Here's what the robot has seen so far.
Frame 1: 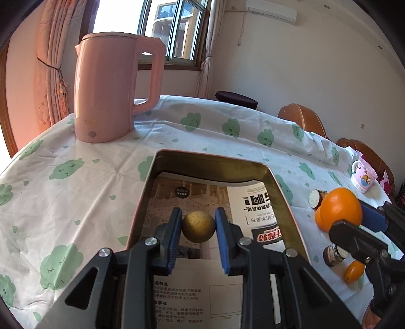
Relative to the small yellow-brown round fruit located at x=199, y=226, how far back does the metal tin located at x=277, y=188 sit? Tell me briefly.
58 millimetres more distance.
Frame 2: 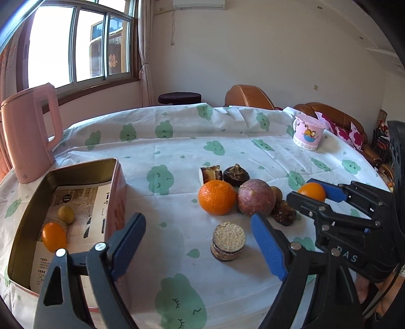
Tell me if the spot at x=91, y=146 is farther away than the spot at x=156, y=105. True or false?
False.
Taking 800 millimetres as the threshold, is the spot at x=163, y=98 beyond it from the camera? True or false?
True.
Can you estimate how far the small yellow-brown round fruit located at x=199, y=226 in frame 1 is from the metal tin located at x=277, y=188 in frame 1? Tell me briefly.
Roughly 111 millimetres in a straight line.
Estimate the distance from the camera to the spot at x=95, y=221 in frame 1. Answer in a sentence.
That's 137 millimetres.
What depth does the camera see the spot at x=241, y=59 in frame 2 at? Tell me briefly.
Estimated at 1840 millimetres.
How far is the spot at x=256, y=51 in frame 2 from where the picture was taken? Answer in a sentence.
The depth is 1717 millimetres.
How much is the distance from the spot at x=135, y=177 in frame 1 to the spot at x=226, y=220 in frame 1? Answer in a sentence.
They're about 148 millimetres apart.
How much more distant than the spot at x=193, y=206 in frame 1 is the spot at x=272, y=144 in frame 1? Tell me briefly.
174 millimetres behind.
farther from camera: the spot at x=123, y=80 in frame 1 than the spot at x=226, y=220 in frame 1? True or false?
True.
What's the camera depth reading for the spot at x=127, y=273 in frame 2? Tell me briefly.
Roughly 119 millimetres.
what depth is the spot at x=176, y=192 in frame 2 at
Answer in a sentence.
The depth is 218 millimetres.
